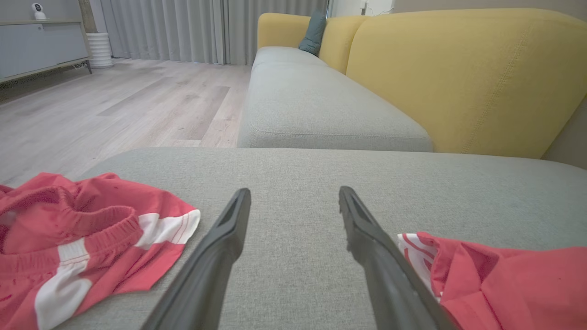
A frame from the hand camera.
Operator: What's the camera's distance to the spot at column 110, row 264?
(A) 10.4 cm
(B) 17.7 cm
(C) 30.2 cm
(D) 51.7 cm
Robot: (B)
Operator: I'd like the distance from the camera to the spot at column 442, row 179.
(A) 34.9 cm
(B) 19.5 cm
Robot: (A)
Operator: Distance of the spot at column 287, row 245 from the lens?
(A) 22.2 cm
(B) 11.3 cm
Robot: (A)
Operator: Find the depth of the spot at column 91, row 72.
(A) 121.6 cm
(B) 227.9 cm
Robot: (B)
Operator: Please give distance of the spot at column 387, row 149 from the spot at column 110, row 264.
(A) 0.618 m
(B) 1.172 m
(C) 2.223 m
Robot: (A)
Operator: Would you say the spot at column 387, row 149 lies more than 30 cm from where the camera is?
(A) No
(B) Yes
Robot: (B)
